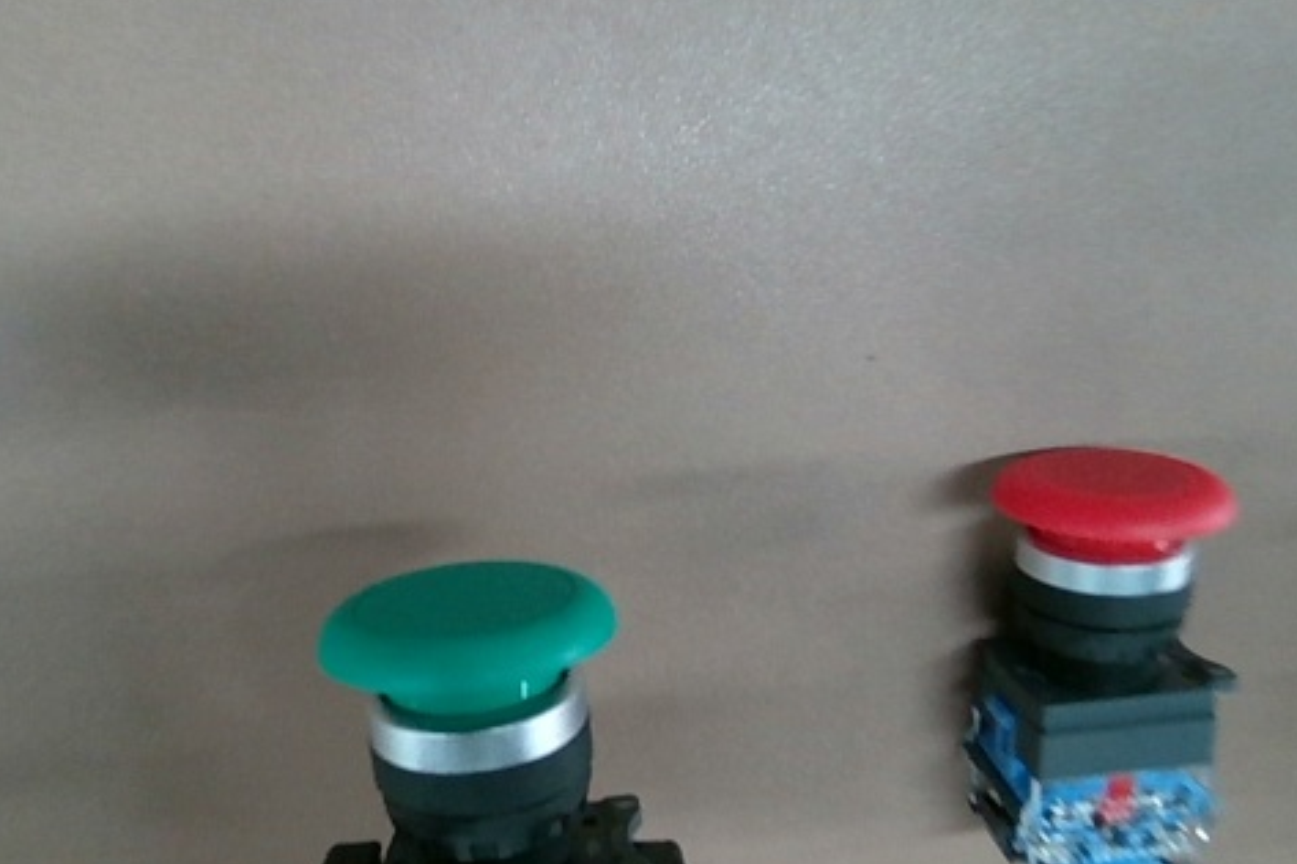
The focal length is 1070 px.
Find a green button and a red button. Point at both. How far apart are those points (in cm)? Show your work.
Green button: at (462, 643), depth ≈ 13.2 cm
Red button: at (1095, 506), depth ≈ 17.2 cm
Gap across the image ≈ 10.0 cm
Depth gap = 17.2 - 13.2 = 4.0 cm
Straight-line distance = sqrt(gap across the image^2 + depth gap^2) = sqrt(10.0^2 + 4.0^2) = 10.8 cm
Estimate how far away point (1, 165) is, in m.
0.174
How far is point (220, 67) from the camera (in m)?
0.171
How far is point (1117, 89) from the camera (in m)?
0.179
